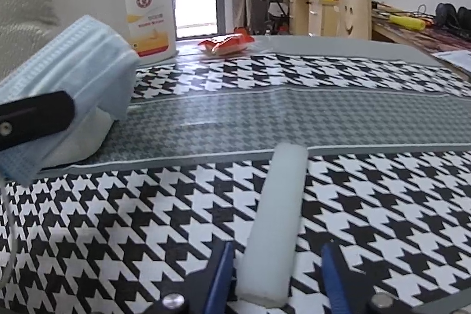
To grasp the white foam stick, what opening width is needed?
About 22 mm
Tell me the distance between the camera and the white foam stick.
About 115 mm
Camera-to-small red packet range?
About 359 mm
